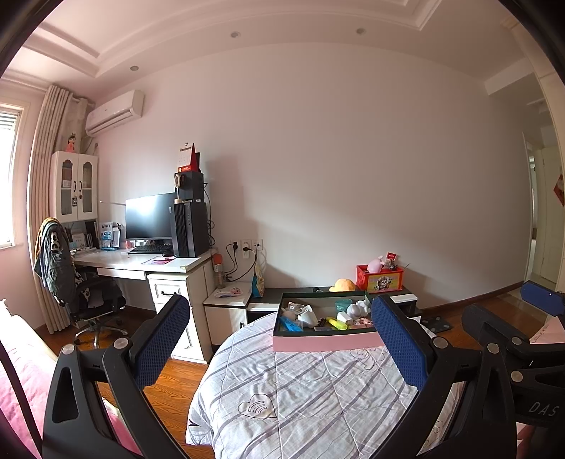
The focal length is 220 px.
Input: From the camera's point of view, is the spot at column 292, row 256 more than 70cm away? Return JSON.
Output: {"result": true}
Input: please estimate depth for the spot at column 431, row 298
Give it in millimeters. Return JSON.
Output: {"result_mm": 1602}
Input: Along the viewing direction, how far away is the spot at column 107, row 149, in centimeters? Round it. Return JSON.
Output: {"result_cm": 166}
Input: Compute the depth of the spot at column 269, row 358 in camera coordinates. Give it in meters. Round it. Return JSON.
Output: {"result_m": 0.42}
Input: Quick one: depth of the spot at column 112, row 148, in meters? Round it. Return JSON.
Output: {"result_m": 1.65}
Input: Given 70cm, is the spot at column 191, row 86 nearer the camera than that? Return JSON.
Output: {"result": false}
